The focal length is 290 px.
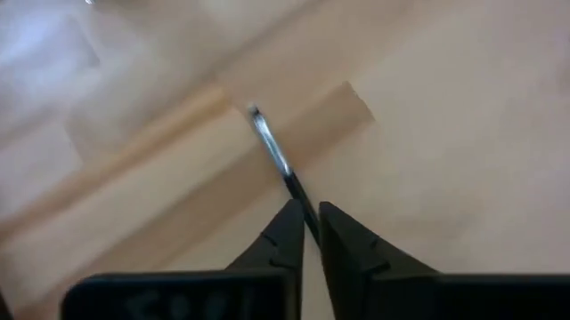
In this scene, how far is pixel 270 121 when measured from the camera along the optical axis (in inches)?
5.63

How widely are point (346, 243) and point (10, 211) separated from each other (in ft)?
0.571

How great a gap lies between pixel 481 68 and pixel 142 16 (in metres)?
0.179

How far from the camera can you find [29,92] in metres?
0.156

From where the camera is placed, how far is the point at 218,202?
0.139m

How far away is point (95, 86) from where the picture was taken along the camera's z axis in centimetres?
15.3

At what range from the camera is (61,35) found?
0.160 m

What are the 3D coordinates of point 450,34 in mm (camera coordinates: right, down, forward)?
(81, -64, 142)

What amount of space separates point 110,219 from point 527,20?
0.748 feet

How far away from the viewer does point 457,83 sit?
13.9 cm

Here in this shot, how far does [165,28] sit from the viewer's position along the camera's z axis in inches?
6.11

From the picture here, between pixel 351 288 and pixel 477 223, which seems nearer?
pixel 351 288

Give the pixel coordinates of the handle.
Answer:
(306, 204)

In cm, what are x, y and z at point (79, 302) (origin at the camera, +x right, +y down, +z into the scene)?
(-2.6, 1.8, 3.6)

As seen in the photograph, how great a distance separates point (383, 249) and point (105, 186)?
0.138m

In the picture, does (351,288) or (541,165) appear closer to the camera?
(351,288)

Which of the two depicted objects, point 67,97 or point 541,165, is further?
point 67,97

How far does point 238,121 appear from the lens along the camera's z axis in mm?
144
